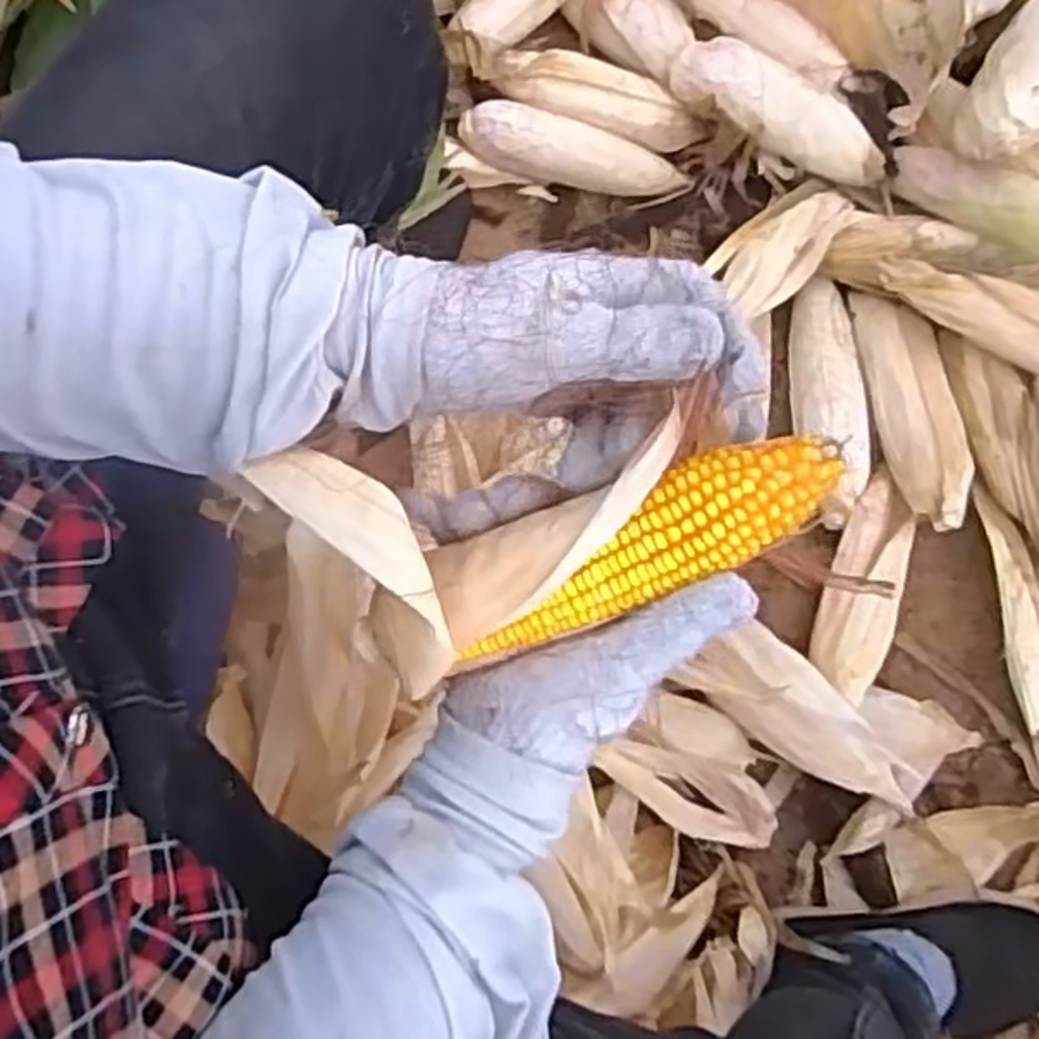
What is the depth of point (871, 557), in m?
0.80
